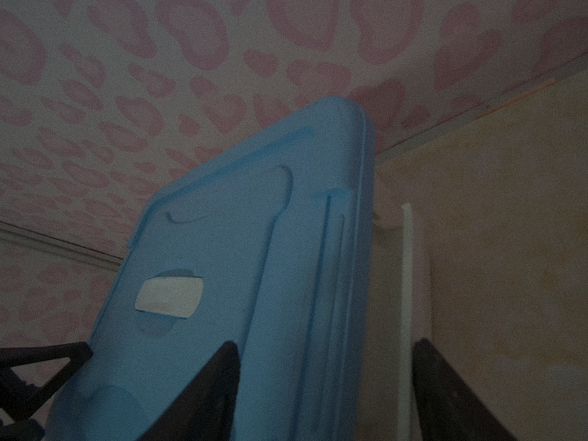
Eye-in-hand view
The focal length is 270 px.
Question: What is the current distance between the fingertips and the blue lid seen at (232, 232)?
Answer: around 4.1 inches

